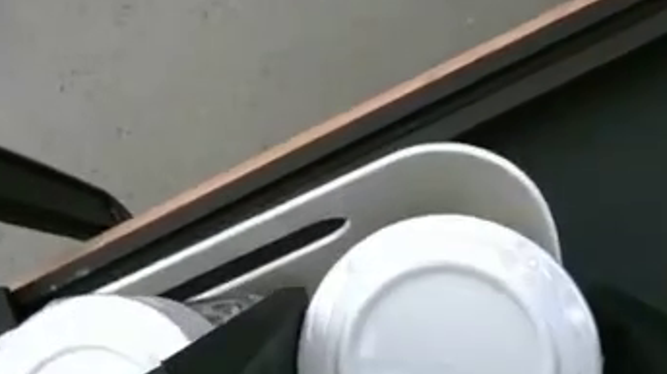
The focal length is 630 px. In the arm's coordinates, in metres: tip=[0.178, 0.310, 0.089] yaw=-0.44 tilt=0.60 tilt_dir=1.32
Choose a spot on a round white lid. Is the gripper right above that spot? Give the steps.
Round white lid: at (450, 363)
Spot straight below the gripper: (444, 325)
Gap right in the image ≈ 0.002 m
Gap up in the image ≈ -0.007 m
Image right, in the arm's axes = (cos(yaw), sin(yaw)) = (cos(-0.44), sin(-0.44)) = (0.905, -0.426)
Image up, in the arm's axes = (-sin(yaw), cos(yaw)) = (0.426, 0.905)
Move = gap right × image right + gap up × image up = 0.002 × (0.905, -0.426) + (-0.007) × (0.426, 0.905) = (-0.001, -0.007) m
Goal = tip + move = (0.178, 0.310) + (-0.001, -0.007) = (0.177, 0.303) m
Distance to move = √((-0.001)² + (-0.007)²) = 0.007 m
Lined up (within 0.02 m)? 0.007 < 0.02, so yes
